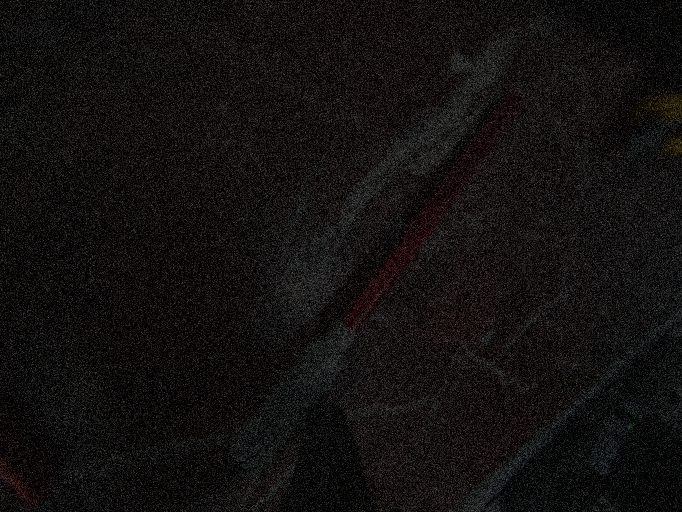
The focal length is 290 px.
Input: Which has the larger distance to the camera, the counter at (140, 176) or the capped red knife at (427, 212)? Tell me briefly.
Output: The capped red knife is deeper.
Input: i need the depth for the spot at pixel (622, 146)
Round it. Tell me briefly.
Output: About 15 cm from the camera.
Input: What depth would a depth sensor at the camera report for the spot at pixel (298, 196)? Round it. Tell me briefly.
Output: I'd estimate 8 cm.
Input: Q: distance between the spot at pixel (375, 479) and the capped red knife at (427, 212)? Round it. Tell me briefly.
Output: The distance is about 11 cm.
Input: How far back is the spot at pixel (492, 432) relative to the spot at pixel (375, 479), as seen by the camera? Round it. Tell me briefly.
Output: About 4 cm further away.
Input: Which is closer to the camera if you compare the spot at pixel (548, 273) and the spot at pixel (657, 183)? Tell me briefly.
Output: The spot at pixel (548, 273), by the look of it.
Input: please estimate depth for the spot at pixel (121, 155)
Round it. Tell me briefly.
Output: That's 6 cm.
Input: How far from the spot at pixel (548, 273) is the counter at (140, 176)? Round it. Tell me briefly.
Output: About 17 cm apart.
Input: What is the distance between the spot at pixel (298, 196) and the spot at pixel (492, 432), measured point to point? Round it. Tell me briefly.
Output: It comes to 16 cm.
